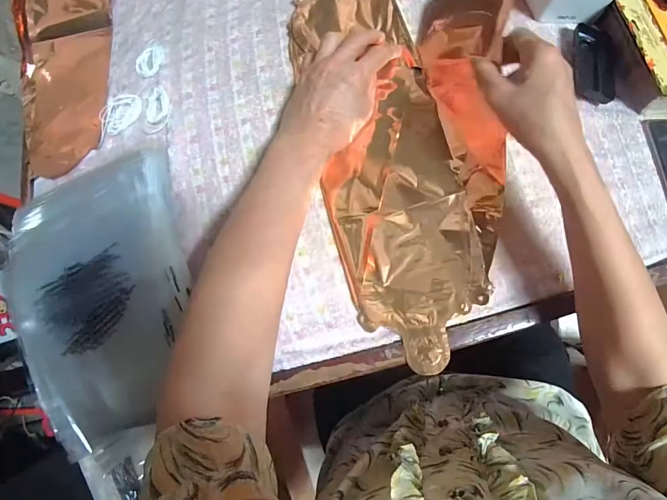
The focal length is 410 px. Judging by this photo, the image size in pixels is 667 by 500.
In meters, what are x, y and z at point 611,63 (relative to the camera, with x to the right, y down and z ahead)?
(0.321, -0.245, 0.381)

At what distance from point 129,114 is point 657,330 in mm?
562

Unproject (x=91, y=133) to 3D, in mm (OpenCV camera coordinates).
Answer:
(-287, -144, 411)

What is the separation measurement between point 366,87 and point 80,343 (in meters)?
0.378

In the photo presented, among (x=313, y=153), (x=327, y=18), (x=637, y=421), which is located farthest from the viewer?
(x=327, y=18)

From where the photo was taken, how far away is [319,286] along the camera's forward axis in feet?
1.241

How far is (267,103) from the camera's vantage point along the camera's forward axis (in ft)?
1.354

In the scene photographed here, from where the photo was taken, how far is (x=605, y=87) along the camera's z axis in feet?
1.250

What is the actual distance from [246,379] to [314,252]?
15.0 cm

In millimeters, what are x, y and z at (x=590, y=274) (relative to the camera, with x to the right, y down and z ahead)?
(196, 14, 272)

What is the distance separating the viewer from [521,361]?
460 millimetres

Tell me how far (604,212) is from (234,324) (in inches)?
10.92

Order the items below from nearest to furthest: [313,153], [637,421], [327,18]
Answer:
[637,421] → [313,153] → [327,18]

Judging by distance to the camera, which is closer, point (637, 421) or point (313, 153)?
point (637, 421)

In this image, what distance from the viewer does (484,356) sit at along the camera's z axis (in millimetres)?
480

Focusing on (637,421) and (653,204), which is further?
(653,204)

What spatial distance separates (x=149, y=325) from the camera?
0.360 m

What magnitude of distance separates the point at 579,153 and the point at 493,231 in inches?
4.63

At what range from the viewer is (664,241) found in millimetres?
355

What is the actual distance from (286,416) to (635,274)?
90.3 centimetres

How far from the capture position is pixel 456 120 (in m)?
0.384

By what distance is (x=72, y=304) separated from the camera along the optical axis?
0.363m
